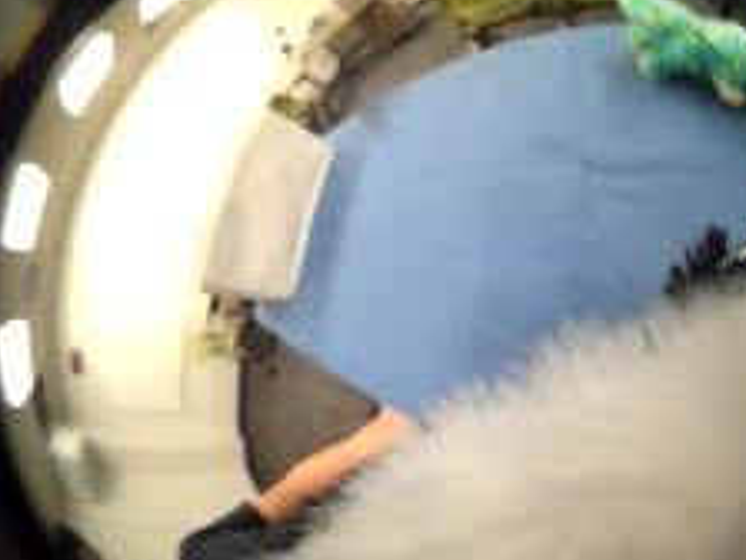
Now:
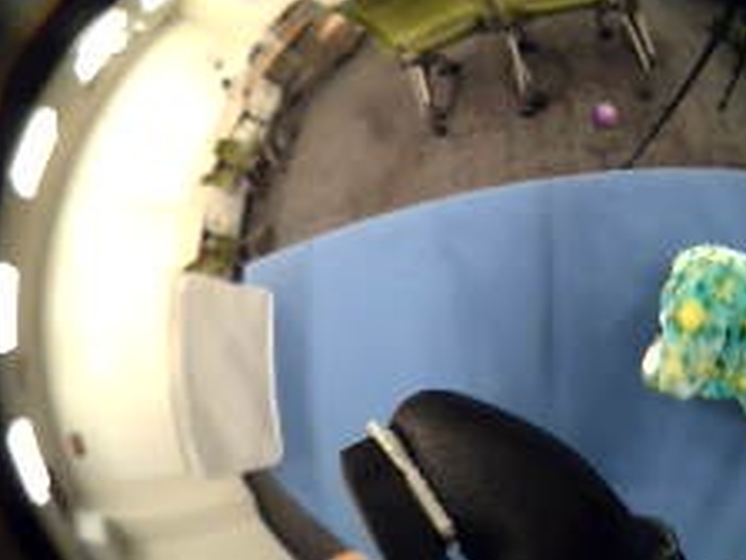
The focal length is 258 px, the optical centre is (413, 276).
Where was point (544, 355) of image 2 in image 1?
[583, 90]
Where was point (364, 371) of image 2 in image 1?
[424, 146]
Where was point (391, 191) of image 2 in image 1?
hidden
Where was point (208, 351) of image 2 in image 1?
[263, 161]
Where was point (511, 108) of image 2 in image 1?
hidden
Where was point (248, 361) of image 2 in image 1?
[296, 185]
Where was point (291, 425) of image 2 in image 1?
[322, 239]
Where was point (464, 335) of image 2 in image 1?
[519, 92]
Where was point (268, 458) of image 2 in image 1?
[281, 287]
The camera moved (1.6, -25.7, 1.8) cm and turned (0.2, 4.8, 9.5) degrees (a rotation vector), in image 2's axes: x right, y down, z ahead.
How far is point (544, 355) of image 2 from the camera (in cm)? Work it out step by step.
In image 1: (583, 90)
Lens distortion: too large to triangulate
Depth by eye ≈ 17.6 cm
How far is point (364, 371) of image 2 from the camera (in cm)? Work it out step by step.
In image 1: (424, 146)
Lens distortion: too large to triangulate
Depth by eye ≈ 27.0 cm
